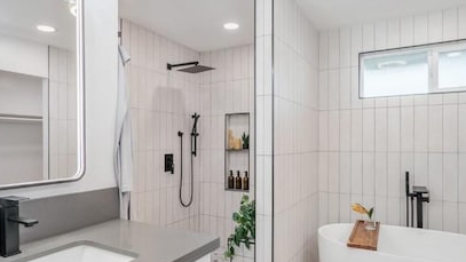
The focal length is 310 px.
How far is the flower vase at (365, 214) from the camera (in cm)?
268.6
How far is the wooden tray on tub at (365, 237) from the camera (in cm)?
237.9
